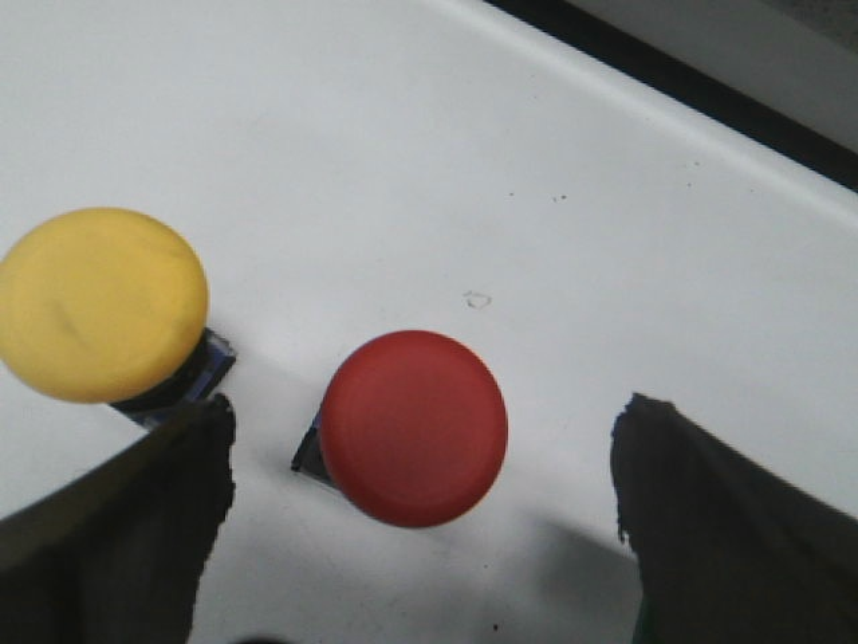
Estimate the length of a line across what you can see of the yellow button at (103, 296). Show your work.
Physical size ≈ 3.8 cm
Edges: (103, 208), (103, 401)
Size in pixels = 401 - 208 = 193 px
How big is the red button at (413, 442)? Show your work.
Physical size ≈ 3.8 cm
Edges: (413, 332), (413, 526)
Size in pixels = 526 - 332 = 194 px
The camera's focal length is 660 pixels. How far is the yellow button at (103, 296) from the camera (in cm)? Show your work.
Distance from the camera = focal length * physical size / size in pixels = 660 * 3.8 / 193 = 13.0 cm
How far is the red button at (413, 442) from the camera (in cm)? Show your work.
Distance from the camera = focal length * physical size / size in pixels = 660 * 3.8 / 194 = 12.9 cm
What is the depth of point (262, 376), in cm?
19.9
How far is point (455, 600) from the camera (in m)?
0.192
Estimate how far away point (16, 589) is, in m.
0.060
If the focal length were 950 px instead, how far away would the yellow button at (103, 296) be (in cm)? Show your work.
Distance from the camera = focal length * physical size / size in pixels = 950 * 3.8 / 193 = 18.7 cm
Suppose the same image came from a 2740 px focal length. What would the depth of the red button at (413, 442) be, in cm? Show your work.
Distance from the camera = focal length * physical size / size in pixels = 2740 * 3.8 / 194 = 53.7 cm
